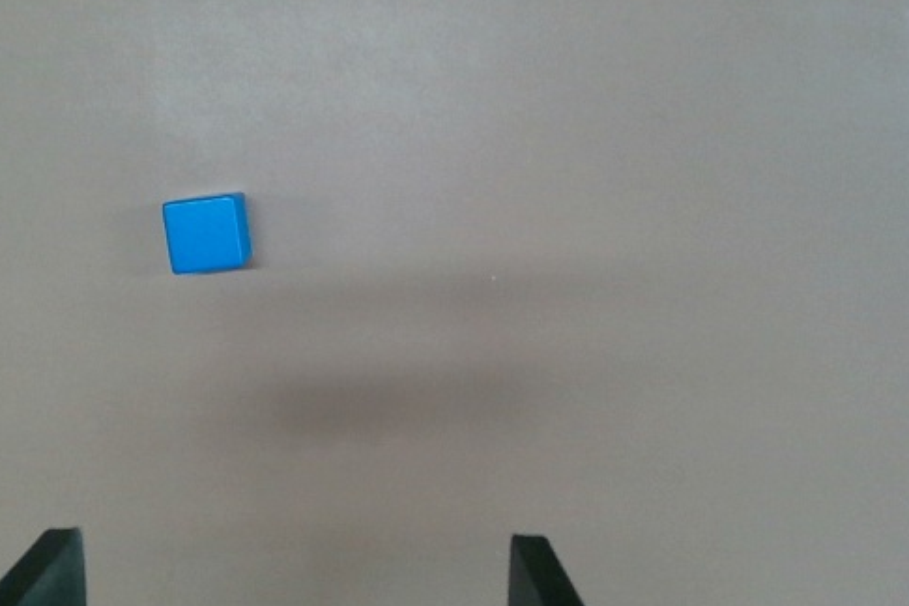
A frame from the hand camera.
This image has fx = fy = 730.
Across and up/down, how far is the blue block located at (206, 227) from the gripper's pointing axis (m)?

To line the gripper up with the blue block located at (206, 227) in its own frame, it should move 0.085 m to the left and 0.061 m up.

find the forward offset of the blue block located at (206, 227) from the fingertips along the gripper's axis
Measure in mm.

That'd be 344 mm.

